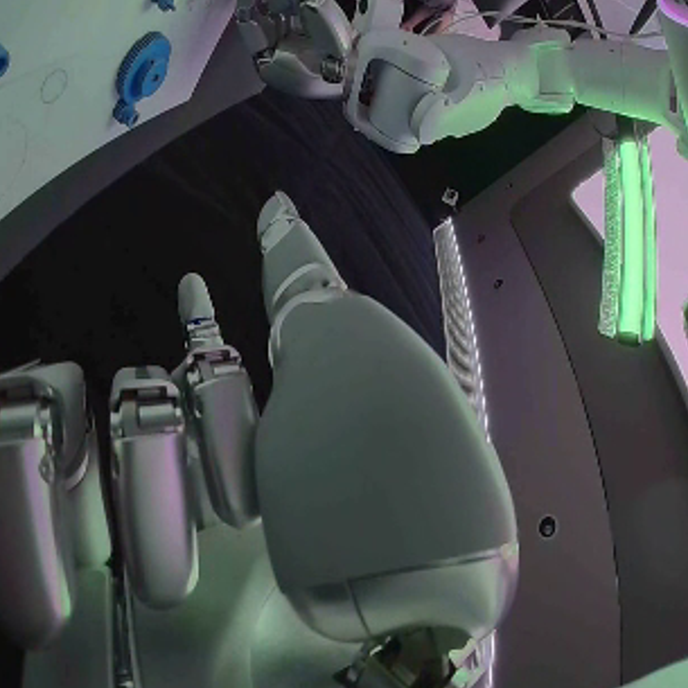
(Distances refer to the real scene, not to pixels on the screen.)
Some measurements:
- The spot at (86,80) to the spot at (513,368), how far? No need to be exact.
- Somewhere around 7 ft.
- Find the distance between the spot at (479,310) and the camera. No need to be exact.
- Its depth is about 7 ft.
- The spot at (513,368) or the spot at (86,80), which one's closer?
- Closer: the spot at (86,80)
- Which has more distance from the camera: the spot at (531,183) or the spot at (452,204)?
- The more distant is the spot at (452,204).
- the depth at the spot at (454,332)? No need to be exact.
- The spot at (454,332) sits about 7 ft away.
